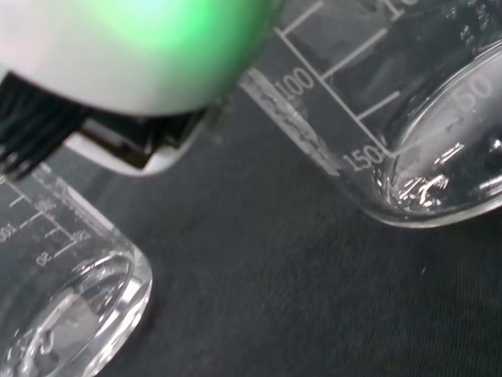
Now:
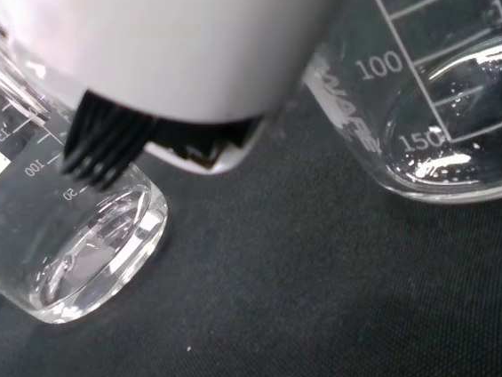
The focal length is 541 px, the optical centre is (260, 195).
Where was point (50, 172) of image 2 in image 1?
[22, 235]
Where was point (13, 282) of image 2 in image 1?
out of view
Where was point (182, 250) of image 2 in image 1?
[171, 323]
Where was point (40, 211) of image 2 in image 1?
[11, 279]
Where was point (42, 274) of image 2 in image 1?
[13, 350]
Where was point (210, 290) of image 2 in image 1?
[207, 374]
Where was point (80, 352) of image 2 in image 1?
out of view
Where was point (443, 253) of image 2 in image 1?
[473, 345]
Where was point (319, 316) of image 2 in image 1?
out of view
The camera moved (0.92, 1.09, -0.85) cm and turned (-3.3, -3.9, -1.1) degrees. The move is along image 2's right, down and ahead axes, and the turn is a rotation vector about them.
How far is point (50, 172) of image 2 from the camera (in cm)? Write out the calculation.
Same point in image 1: (22, 235)
Lens distortion: small
Without the rotation = (22, 235) rotated by (3.3, 3.9, 1.1) degrees = (65, 199)
Disparity in y = 199 - 172 = 27 px
Pixels from centre = 199 - 195 = 4 px
Depth = (focal length * move down - pixels from centre * move ahead) / disparity = (541 * 1.09 - 4 * (-0.85)) / 27 = (589.69 - (-3.4)) / 27 = 593.09 / 27 = 22.0 cm
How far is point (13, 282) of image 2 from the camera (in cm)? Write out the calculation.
Same point in image 1: out of view, so can't triangulate
Estimated depth ~ 19.1 cm
